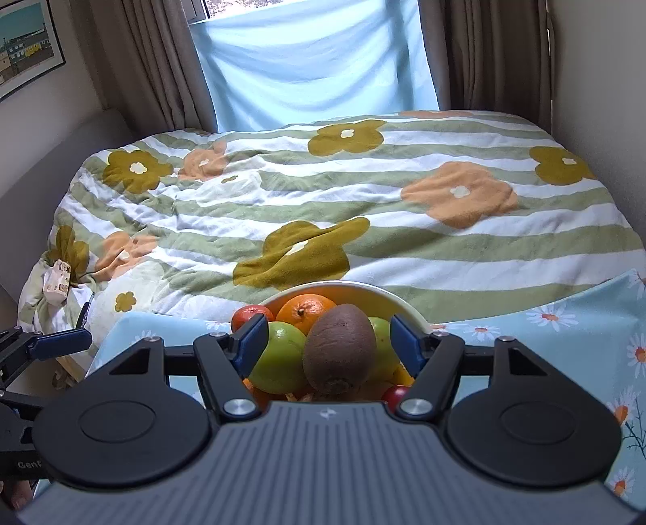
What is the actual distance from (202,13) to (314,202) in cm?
124.7

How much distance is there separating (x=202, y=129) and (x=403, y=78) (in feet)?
3.522

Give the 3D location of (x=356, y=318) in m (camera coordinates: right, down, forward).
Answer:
(0.019, 0.045, 0.190)

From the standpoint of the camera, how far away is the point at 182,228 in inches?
33.47

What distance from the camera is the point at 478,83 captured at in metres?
1.024

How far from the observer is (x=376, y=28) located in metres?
1.071

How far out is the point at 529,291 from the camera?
0.436 metres

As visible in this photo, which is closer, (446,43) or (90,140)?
(446,43)

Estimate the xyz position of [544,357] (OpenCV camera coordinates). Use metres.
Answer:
(0.199, 0.099, 0.209)

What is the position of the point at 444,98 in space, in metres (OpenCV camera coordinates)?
(0.529, -0.673, 1.154)

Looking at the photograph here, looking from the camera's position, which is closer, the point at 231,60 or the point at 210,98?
the point at 231,60

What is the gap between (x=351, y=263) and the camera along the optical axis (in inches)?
22.92

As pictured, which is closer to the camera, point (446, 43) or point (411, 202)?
point (411, 202)

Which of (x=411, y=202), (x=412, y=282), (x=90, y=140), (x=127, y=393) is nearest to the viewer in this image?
(x=127, y=393)

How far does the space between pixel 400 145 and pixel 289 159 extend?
359mm

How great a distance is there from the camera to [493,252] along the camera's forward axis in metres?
0.530

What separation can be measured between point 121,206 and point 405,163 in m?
0.998

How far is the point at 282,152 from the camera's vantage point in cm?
98.4

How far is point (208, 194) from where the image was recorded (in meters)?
0.929

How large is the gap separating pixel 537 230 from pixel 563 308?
34.6 cm

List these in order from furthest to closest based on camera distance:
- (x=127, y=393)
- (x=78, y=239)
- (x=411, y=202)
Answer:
1. (x=78, y=239)
2. (x=411, y=202)
3. (x=127, y=393)

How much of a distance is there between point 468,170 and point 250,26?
1.196 metres

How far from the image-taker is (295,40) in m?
1.153
